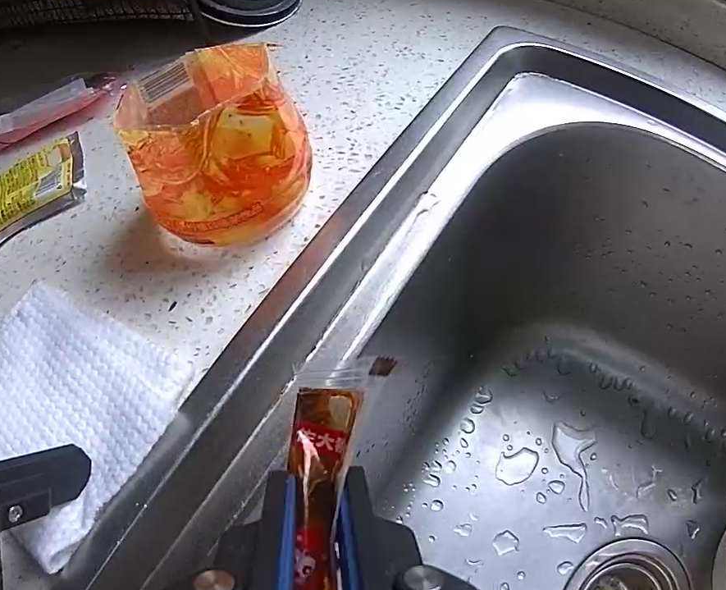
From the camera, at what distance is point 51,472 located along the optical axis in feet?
0.41

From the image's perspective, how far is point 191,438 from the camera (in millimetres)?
159

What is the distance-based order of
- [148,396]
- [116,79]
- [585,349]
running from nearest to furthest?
[148,396] → [116,79] → [585,349]

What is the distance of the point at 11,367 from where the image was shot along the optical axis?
0.582ft

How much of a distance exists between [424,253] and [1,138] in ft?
0.97

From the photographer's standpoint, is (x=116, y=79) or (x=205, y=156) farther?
(x=116, y=79)

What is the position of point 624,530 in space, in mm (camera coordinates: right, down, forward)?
(185, 154, 284)

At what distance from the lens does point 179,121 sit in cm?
16.9

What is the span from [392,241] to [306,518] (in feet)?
0.39

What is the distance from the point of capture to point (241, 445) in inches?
6.30

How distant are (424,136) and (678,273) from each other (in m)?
0.17

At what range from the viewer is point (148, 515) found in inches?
5.70

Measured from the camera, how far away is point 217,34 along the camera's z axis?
0.969 feet

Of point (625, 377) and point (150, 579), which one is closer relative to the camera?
point (150, 579)

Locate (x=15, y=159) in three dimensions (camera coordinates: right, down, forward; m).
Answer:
(-0.225, -0.098, 0.266)

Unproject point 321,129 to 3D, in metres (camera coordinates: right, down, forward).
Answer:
(-0.019, -0.083, 0.241)

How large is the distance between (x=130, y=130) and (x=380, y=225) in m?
0.10

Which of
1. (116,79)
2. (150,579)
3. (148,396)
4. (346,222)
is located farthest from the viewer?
(116,79)

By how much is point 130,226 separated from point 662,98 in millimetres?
286

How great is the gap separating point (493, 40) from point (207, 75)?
0.17 metres

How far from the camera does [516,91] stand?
0.25 m

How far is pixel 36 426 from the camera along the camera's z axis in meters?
0.16

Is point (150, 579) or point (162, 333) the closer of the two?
point (150, 579)
